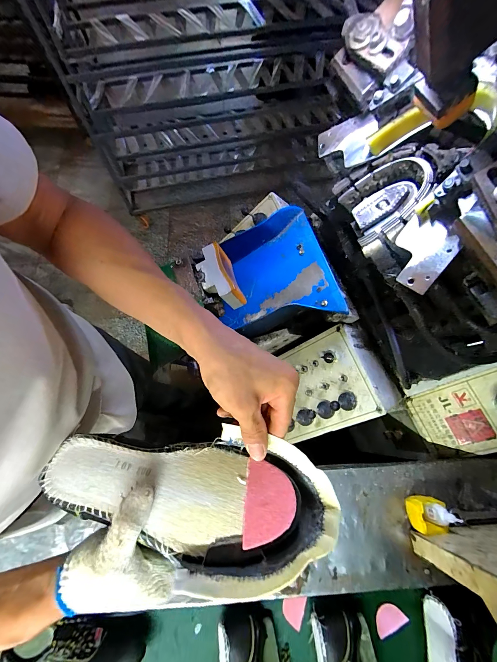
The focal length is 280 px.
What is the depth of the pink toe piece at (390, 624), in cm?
60.6
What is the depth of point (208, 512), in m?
0.239
